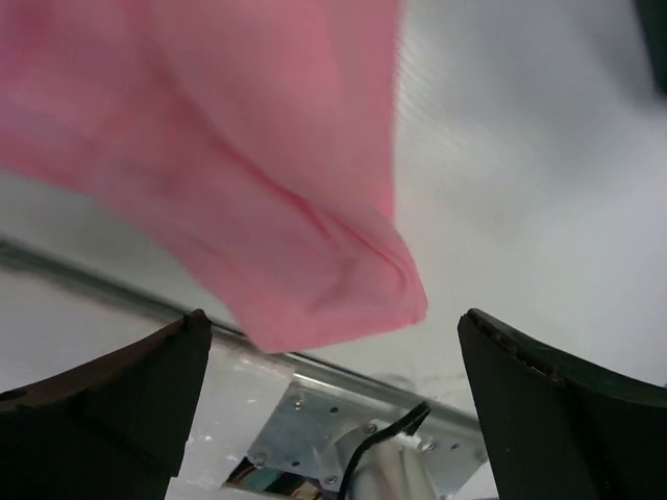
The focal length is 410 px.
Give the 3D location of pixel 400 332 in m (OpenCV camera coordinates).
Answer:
(0.049, 0.059, 0.304)

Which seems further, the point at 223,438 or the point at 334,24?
the point at 223,438

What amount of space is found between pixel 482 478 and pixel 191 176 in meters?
0.33

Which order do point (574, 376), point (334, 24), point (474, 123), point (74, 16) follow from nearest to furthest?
point (574, 376)
point (74, 16)
point (334, 24)
point (474, 123)

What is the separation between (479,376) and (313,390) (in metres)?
0.19

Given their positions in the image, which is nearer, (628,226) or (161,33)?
(161,33)

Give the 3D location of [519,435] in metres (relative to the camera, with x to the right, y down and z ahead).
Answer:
(0.045, 0.045, 0.100)

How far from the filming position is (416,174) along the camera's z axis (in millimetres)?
252

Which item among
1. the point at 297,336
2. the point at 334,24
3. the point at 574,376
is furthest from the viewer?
the point at 297,336

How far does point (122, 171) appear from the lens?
0.21m

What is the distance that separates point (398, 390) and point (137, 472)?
10.09 inches

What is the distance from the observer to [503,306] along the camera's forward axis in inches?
12.32

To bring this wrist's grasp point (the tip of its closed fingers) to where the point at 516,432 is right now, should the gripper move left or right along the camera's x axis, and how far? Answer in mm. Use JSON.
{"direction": "right", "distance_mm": 47}

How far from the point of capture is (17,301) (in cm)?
23.4

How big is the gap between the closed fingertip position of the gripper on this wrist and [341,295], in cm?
11.5

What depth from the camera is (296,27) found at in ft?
0.66

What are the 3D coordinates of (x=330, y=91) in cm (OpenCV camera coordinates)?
(-0.2, -8.7, 21.9)

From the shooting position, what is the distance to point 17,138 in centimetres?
19.8

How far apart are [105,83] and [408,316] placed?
22.1 centimetres

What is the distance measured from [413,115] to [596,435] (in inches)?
7.89

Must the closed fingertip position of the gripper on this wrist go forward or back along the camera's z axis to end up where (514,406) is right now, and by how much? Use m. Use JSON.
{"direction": "back", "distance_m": 0.046}

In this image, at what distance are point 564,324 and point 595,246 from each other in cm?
7.0

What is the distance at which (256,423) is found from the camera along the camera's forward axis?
30.3cm

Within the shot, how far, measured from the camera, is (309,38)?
20.5cm

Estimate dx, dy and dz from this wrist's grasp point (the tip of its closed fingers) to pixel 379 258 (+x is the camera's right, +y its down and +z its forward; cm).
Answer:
(3.0, -2.0, 10.8)

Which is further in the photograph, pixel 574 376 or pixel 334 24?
pixel 334 24

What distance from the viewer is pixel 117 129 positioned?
0.20 metres
